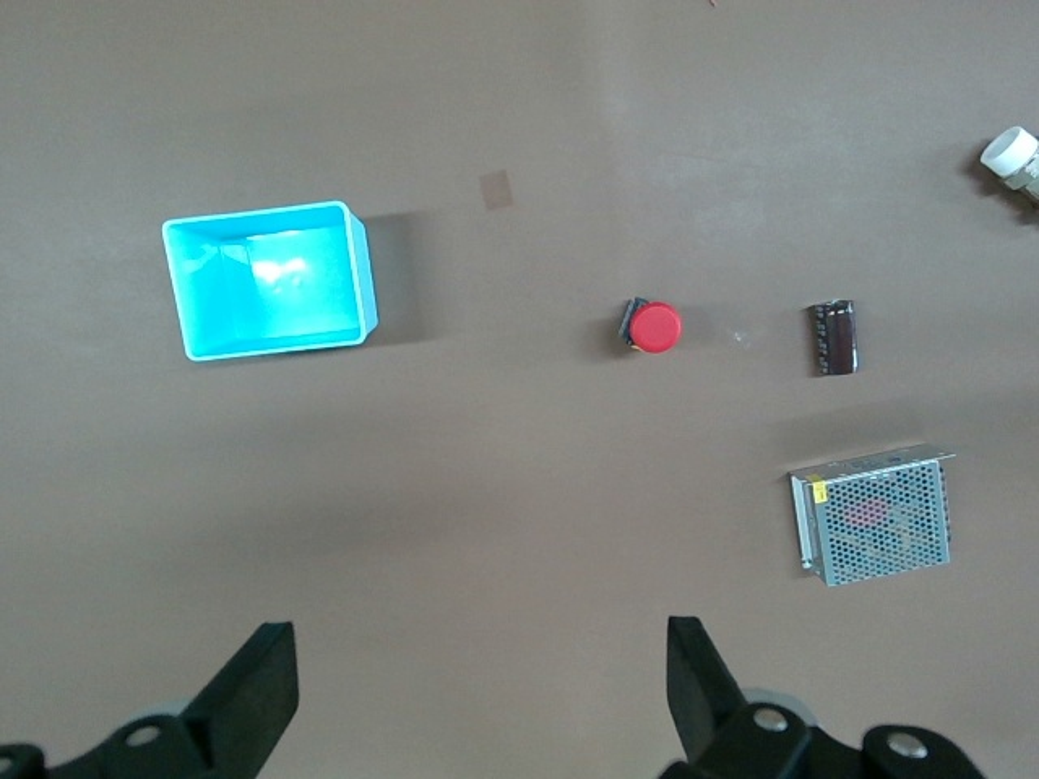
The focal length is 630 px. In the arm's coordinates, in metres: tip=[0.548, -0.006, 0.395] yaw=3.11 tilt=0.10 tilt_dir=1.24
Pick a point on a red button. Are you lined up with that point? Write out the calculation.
Red button: pixel (655, 328)
Spot straight below the gripper: (526, 383)
Gap right in the image ~ 0.101 m
Gap up in the image ~ 0.052 m
Image right, in the arm's axes = (cos(yaw), sin(yaw)) = (cos(3.11), sin(3.11)) = (-1.000, 0.032)
Image up, in the arm's axes = (-sin(yaw), cos(yaw)) = (-0.032, -1.000)
Move = gap right * image right + gap up * image up = 0.101 * (-1.000, 0.032) + 0.052 * (-0.032, -1.000) = (-0.103, -0.049) m
Target = tip + move = (0.548, -0.006) + (-0.103, -0.049) = (0.445, -0.055) m
Length of the move = sqrt((-0.103)**2 + (-0.049)**2) = 0.114 m
Lined up (within 0.02 m)? 0.114 >= 0.02, so no
